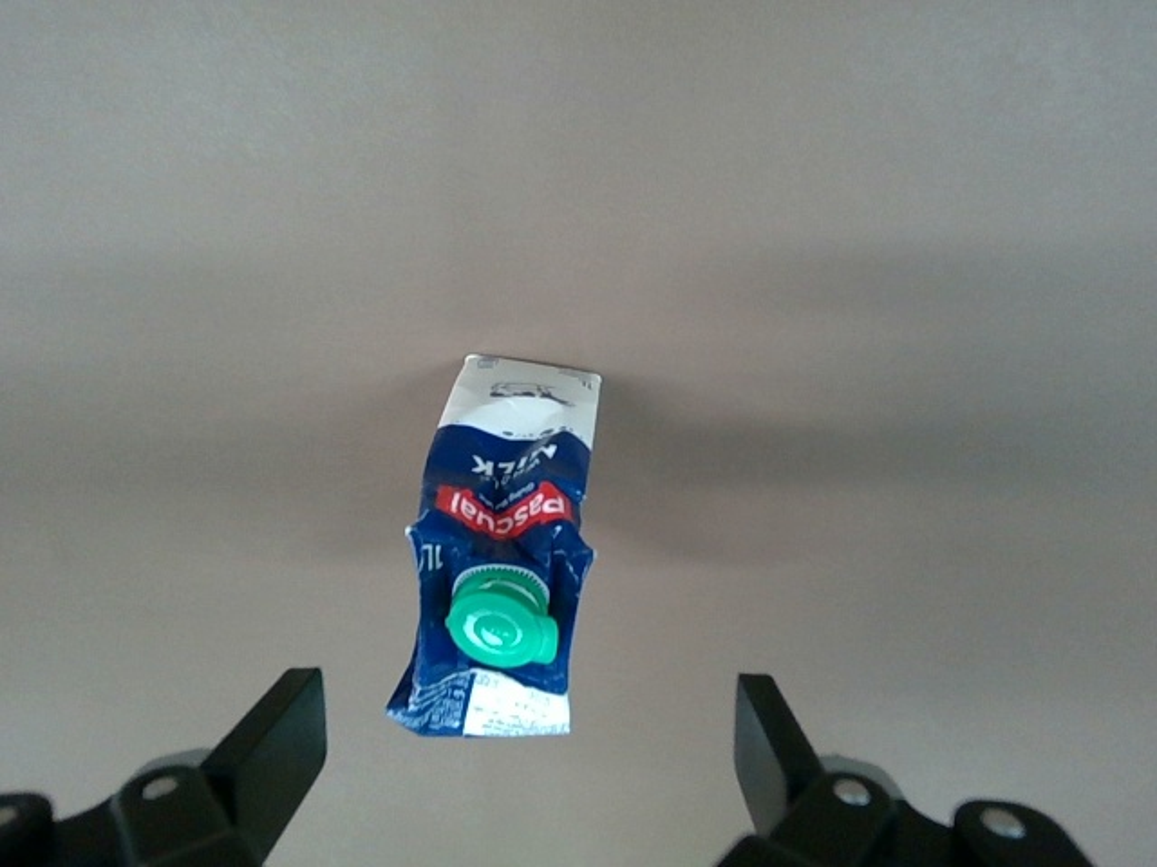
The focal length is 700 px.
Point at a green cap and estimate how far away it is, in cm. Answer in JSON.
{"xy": [499, 624], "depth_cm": 21.1}
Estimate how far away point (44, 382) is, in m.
0.396
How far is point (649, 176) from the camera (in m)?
0.343
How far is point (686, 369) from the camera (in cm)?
38.0
